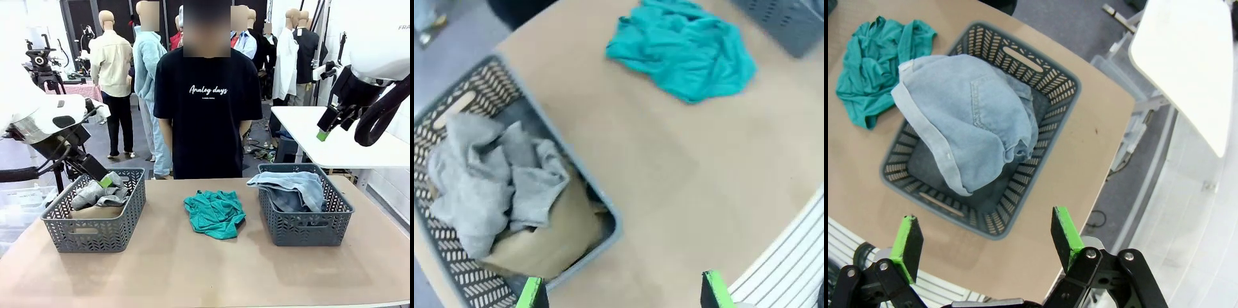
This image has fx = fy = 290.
The distance between the lens and the crumpled teal-green tee at (684, 44) is 0.417 metres.
The camera is separated from the heather-grey tee at (492, 185) by 0.278 metres.
The straight-line distance between the heather-grey tee at (492, 185) and the crumpled teal-green tee at (684, 44) is 0.336 metres.
The tan khaki garment at (544, 244) lies at roughly 0.311 metres from the camera.
The z-distance from the camera to the spot at (486, 174) is 0.292 metres.
